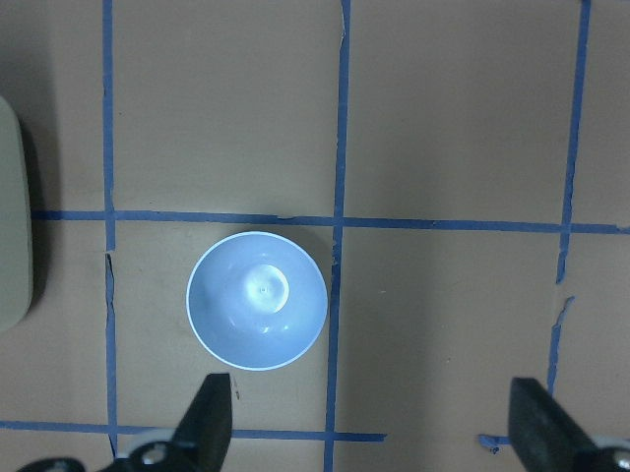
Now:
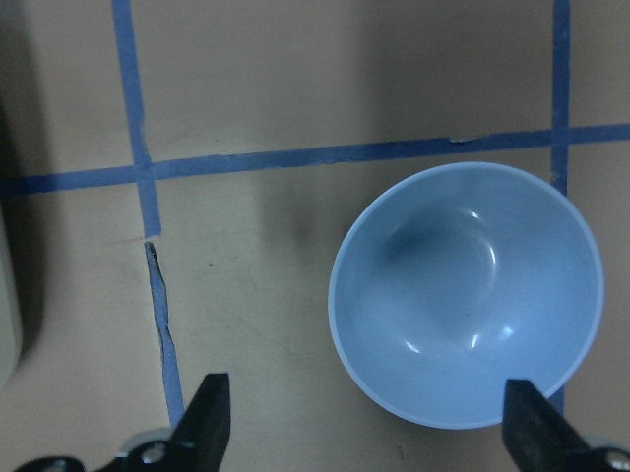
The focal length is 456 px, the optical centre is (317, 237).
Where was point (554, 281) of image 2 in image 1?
[313, 301]
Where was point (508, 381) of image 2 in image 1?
on the gripper
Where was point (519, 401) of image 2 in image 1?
on the gripper
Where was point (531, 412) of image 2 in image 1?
on the gripper
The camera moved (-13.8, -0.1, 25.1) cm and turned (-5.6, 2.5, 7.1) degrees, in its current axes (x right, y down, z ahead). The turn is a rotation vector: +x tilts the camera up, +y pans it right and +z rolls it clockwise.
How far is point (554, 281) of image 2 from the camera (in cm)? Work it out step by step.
Same point in image 1: (313, 301)
Lens distortion: small
With the camera's turn undone = (313, 301) rotated by (5.6, -2.5, -7.1) degrees = (298, 257)
Parallax in x = 298 - 554 = -256 px
Pixels from centre = 298 - 317 = -19 px
Depth = (focal length · move right - pixels from centre · move ahead) / parallax = (456 · (-13.8) - (-19) · 25.1) / (-256) = (-6292.8 - (-476.9)) / (-256) = -5815.9 / (-256) = 22.7 cm
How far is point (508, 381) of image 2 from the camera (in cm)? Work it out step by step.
Same point in image 1: it moves with the camera, so can't triangulate
Estimated depth ≈ 14.3 cm
